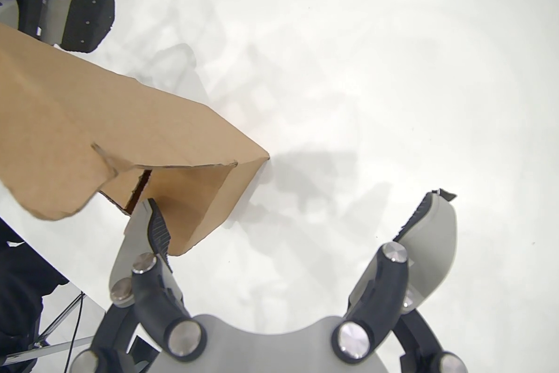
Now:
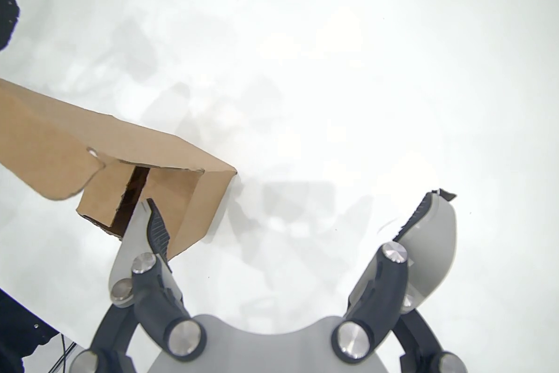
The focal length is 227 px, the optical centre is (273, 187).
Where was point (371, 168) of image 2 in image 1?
[423, 166]
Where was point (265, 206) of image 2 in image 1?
[295, 193]
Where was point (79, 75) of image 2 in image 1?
hidden
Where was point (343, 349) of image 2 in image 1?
on the gripper
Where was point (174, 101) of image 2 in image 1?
[204, 61]
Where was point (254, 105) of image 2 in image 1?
[297, 75]
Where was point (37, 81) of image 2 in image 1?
hidden
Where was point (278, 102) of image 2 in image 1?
[326, 74]
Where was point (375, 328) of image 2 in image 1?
on the gripper
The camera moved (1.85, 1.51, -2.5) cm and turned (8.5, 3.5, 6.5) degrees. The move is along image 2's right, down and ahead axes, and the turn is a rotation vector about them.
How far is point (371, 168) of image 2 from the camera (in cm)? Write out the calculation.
Same point in image 1: (423, 166)
Lens distortion: too large to triangulate
Estimated depth ≈ 21.7 cm
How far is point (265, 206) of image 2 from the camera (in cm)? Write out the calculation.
Same point in image 1: (295, 193)
Lens distortion: small
Without the rotation = (295, 193) rotated by (-8.5, -3.5, -6.5) degrees = (284, 225)
Shift in x = 284 − 265 = 19 px
Pixels from centre = 284 − 273 = 11 px
Depth = (focal length × move right − pixels from centre × move ahead) / shift = (227 × 1.85 − 11 × (-2.5)) / 19 = (419.95 − (-27.5)) / 19 = 447.45 / 19 = 23.6 cm
